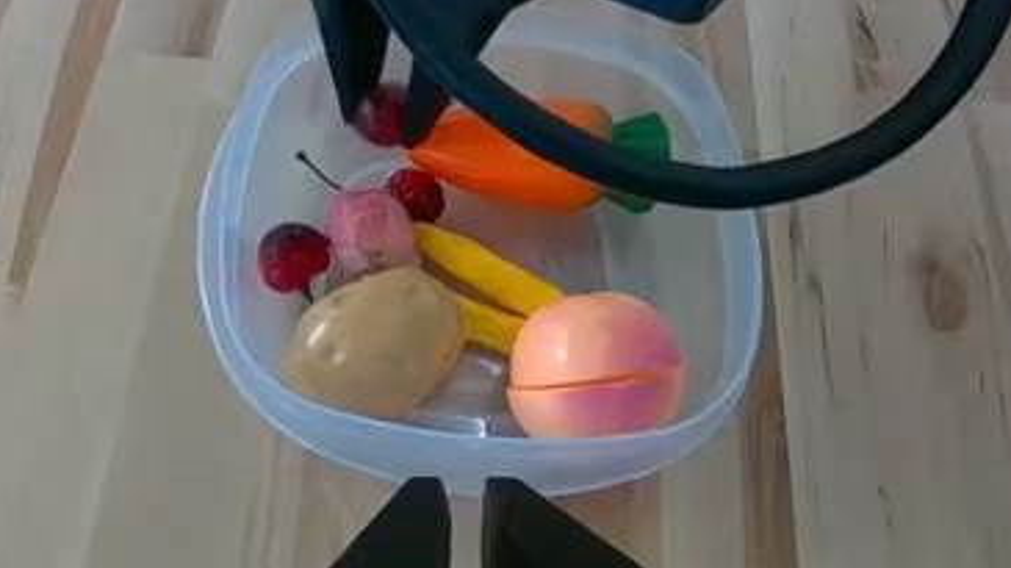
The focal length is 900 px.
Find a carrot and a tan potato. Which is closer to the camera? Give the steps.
Carrot: pixel (466, 153), depth ~ 30.9 cm
Tan potato: pixel (375, 344), depth ~ 27.2 cm
Compare the depths: 27.2 < 30.9
Closer to the camera: tan potato
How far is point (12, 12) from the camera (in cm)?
37.0
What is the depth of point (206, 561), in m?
0.278
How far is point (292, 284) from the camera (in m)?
0.304
